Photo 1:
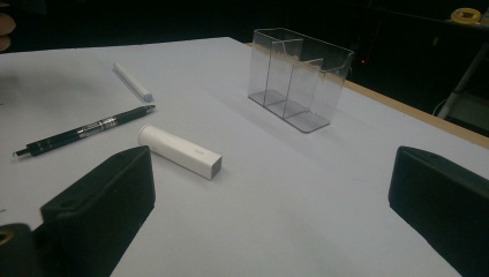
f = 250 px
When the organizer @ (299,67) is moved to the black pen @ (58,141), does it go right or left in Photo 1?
left
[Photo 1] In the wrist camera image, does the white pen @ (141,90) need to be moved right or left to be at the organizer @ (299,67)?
right
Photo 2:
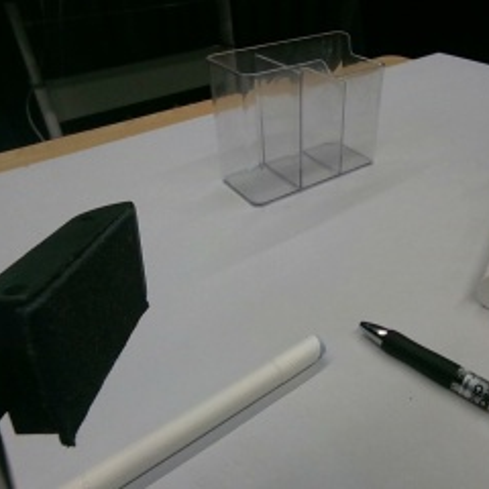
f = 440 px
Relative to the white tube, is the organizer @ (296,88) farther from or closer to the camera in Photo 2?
farther
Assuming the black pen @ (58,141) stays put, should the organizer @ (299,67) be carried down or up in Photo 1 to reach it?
down
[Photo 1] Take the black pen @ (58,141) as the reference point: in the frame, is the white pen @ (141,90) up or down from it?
up
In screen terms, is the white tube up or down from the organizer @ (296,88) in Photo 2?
down
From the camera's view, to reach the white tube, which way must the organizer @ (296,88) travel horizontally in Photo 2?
left
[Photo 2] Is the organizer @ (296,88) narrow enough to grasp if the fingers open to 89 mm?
no
